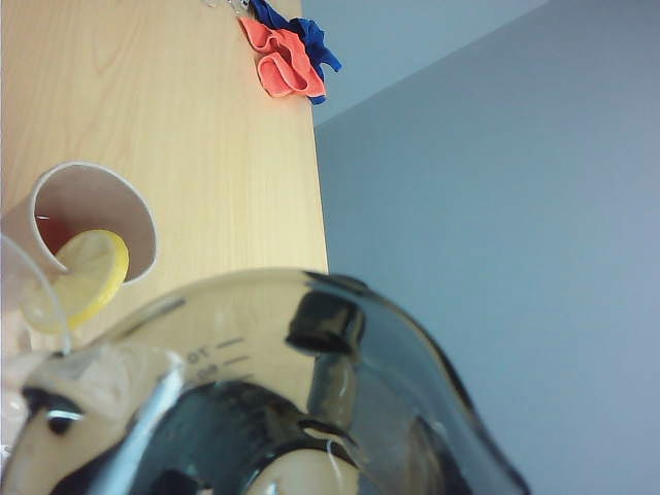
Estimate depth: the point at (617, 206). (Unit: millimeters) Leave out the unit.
1457

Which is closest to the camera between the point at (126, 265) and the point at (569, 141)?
point at (126, 265)

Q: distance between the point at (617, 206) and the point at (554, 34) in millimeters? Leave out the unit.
810

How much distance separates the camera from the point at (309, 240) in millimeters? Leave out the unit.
674

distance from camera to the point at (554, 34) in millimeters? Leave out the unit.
1848

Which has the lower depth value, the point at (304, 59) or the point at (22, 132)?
point at (22, 132)

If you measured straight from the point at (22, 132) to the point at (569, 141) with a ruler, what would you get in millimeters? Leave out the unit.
1677

